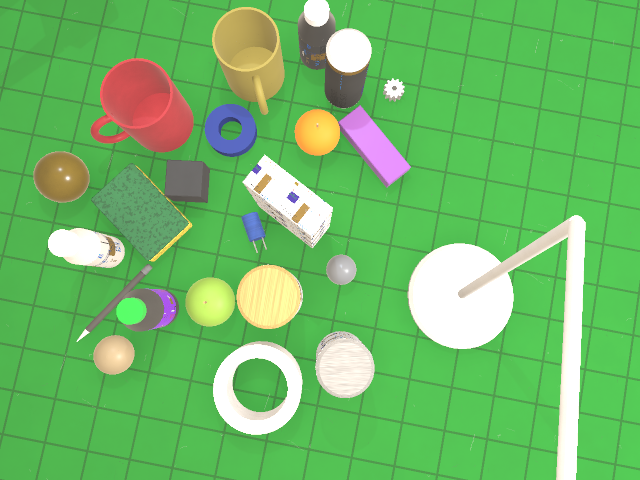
- distance between the sponge @ 141,212 and the can @ 344,365: 33.4cm
- depth at the sponge @ 141,212: 72.5cm
- distant one of the block @ 373,146, the can @ 344,365: The block
- the surface at 102,249 camera depth: 67.0cm
- camera depth of the surface at 498,398: 73.1cm
- depth reading for the surface at 533,111: 76.8cm
- the surface at 629,381 depth estimate: 73.4cm
